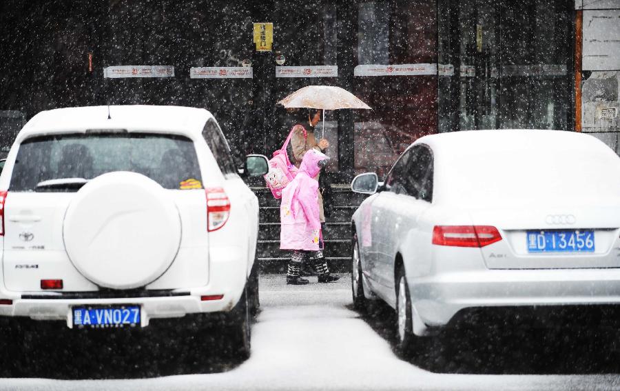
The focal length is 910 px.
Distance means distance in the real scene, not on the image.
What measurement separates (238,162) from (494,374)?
12.1 m

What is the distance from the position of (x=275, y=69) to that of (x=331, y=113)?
1387 millimetres

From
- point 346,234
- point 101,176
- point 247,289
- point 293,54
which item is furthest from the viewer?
point 293,54

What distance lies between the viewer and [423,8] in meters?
17.6

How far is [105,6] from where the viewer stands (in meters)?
17.8

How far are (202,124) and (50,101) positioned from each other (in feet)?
39.8

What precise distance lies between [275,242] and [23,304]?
25.9ft

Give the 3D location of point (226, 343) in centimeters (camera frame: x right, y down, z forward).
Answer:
(-70, 123, 762)

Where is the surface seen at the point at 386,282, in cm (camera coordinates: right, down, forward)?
(66, 74, 780)

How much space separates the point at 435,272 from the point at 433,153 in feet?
4.04

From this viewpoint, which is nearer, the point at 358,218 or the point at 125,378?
the point at 125,378

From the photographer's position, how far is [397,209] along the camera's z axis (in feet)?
24.7

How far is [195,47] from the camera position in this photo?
18.0 metres

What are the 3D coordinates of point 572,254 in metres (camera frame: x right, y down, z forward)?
(1.76, 0.40, 6.12)

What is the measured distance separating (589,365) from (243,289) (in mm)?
2562

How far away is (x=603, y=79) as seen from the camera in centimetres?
1667

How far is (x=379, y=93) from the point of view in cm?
1784

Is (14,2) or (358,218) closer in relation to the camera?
(358,218)

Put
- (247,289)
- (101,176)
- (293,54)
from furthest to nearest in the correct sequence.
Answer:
(293,54) > (247,289) > (101,176)

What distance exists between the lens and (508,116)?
17500 millimetres

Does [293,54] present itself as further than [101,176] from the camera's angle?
Yes

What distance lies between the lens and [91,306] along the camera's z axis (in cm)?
611

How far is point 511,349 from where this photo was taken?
7.20 m
